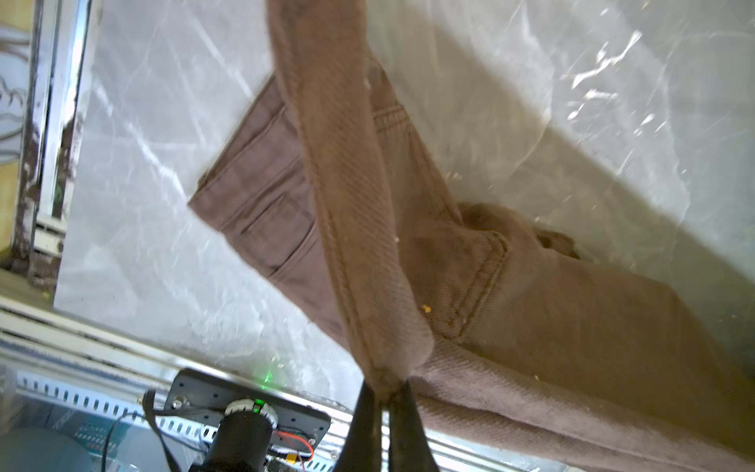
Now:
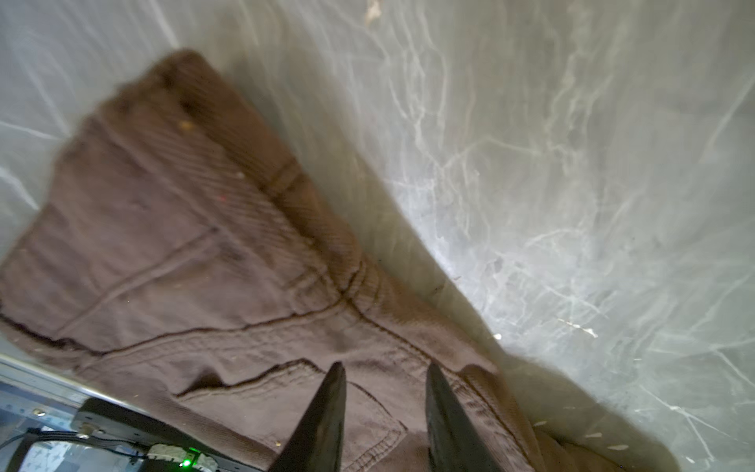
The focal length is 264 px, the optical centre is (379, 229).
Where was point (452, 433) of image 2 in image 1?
on the gripper
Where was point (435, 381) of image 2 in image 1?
on the gripper
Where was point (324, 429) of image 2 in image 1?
on the gripper
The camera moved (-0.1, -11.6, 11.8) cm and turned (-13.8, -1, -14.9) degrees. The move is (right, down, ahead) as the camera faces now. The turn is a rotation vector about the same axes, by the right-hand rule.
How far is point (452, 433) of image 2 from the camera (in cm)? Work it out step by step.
Match in image 1: it moves with the camera, so can't triangulate
Depth by eye ≈ 6.4 cm
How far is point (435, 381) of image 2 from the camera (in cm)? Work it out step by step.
Match in image 1: it moves with the camera, so can't triangulate
Depth by eye ≈ 8.3 cm
